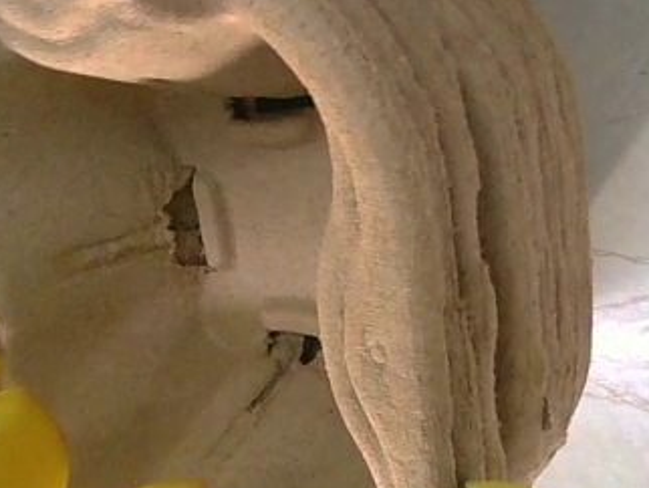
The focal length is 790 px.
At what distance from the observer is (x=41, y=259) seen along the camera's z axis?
14.7 cm

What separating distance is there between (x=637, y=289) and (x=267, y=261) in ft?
0.245

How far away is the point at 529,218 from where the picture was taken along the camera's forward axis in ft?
0.352

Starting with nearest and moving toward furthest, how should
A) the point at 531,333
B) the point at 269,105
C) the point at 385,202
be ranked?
the point at 385,202
the point at 531,333
the point at 269,105

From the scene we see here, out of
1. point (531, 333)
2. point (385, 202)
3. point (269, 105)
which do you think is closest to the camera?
point (385, 202)

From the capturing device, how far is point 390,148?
8.5cm

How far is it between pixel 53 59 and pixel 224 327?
0.074 metres

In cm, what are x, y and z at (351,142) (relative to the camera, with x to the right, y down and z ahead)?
(0.3, -1.1, 8.6)

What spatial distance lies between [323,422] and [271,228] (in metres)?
0.038

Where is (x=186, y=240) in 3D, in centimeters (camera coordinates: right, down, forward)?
(-2.9, -0.1, 16.5)

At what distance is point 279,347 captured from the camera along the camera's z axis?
0.533 feet

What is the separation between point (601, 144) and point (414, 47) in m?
0.074

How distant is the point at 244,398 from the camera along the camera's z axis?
0.156m

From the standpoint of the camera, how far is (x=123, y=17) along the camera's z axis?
0.097 m

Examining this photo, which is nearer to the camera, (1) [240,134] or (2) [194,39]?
(2) [194,39]

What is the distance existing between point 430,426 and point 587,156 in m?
0.083

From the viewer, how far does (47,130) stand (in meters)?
0.148

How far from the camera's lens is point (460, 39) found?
10.1cm

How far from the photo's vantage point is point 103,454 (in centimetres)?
14.8

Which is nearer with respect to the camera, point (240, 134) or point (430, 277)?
point (430, 277)

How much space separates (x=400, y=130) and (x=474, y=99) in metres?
0.018

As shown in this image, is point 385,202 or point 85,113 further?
point 85,113

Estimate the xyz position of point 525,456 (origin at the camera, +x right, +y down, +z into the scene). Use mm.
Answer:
(29, 31, 115)
